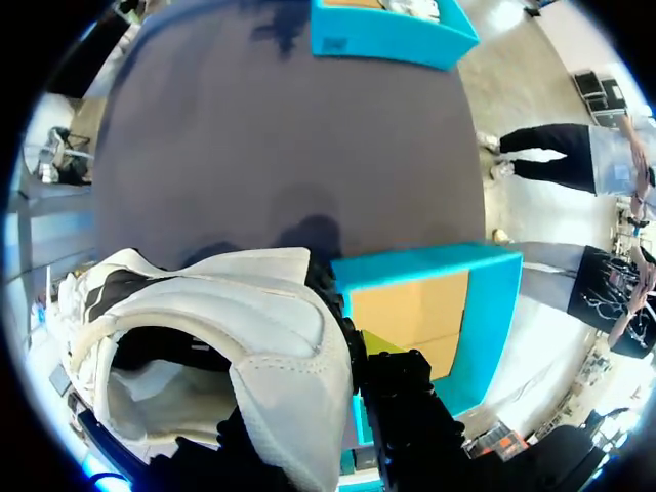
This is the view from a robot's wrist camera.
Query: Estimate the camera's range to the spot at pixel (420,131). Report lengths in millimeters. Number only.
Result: 343
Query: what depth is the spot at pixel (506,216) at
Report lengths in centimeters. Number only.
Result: 128.2
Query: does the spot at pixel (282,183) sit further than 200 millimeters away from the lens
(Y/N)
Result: Y
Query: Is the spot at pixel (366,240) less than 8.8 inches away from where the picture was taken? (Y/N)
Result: N
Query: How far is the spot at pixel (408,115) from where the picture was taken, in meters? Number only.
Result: 0.334
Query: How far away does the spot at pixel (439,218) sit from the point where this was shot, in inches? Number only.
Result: 14.9
